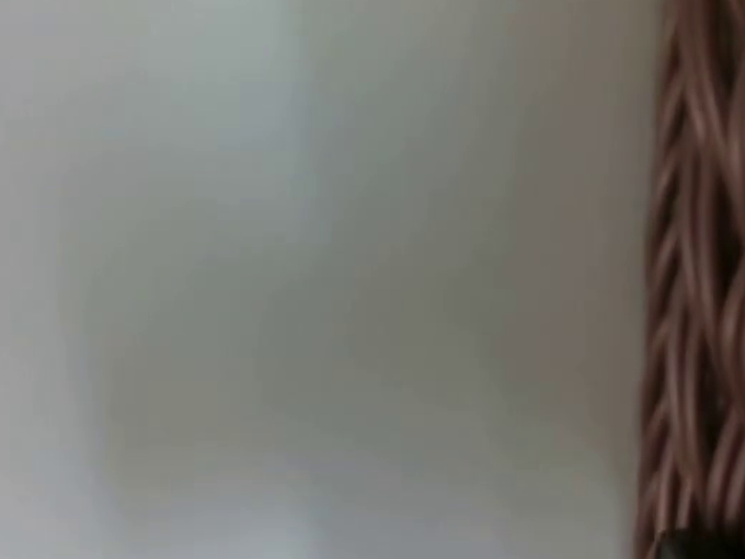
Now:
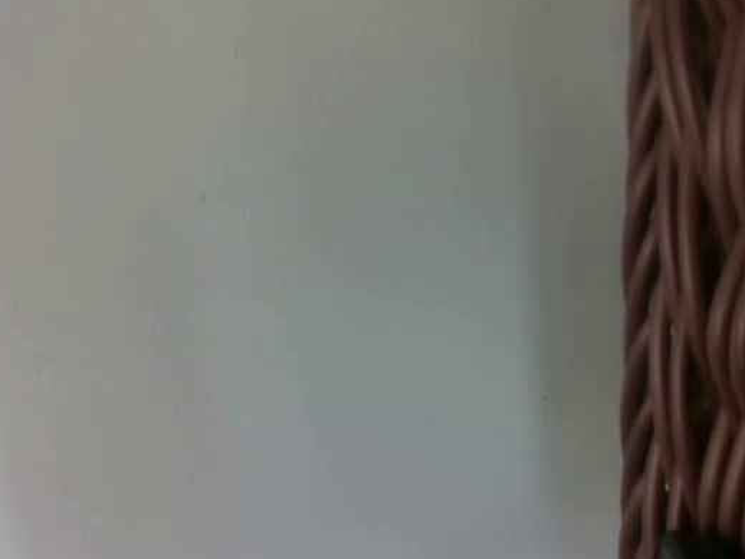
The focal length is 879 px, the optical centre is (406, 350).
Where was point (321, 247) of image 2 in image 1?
out of view
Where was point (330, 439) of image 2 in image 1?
out of view
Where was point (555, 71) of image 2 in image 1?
out of view
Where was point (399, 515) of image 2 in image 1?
out of view
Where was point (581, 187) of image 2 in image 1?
out of view
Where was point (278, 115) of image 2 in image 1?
out of view
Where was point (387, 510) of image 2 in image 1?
out of view
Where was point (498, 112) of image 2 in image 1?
out of view
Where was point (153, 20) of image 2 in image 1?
out of view
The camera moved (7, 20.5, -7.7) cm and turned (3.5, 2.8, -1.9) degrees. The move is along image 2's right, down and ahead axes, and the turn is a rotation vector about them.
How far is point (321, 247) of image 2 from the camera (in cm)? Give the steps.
In image 1: out of view, so can't triangulate
Depth by eye ≈ 26.2 cm
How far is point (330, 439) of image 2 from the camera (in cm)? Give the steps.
In image 1: out of view, so can't triangulate
Depth by eye ≈ 27.4 cm
